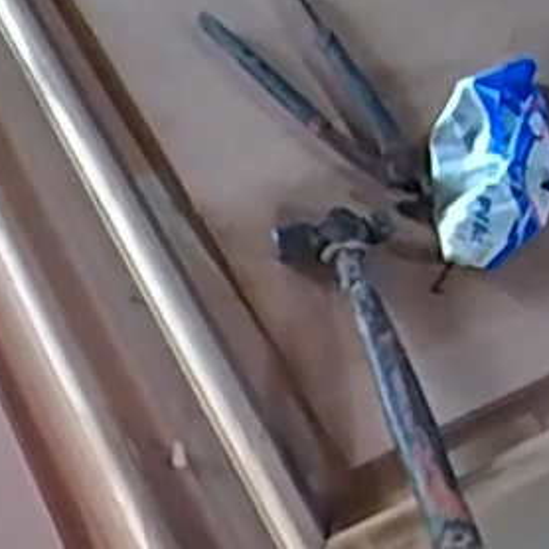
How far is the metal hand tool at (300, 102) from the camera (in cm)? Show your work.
Opposite edges: (197, 18), (395, 188)
True size across the view ≈ 18.4 cm
Apparent size = √((395 − 197)² + (188 − 18)²) = 261 px
Focal length ≈ 1170 px
Depth = focal length × true size ÷ apparent size = 1170 × 18.4 ÷ 261 = 82.5 cm
